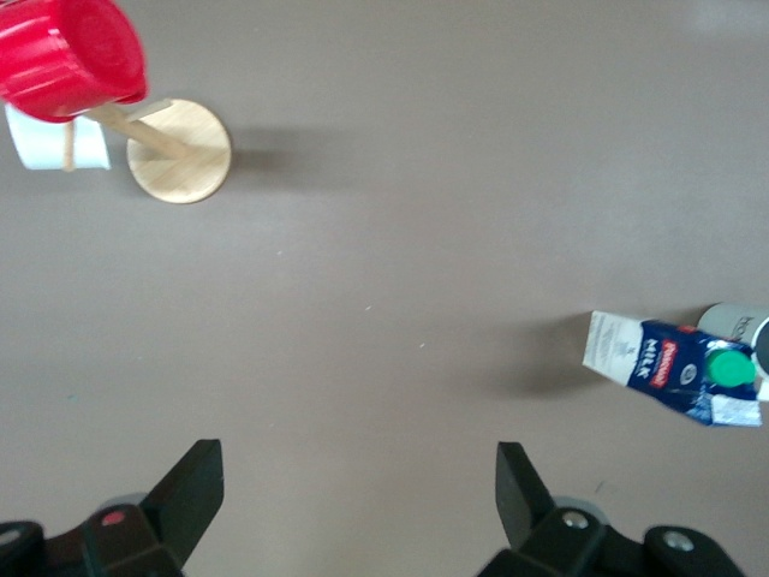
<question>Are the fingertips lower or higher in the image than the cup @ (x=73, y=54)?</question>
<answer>lower</answer>
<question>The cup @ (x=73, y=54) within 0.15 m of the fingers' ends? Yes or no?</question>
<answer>no</answer>
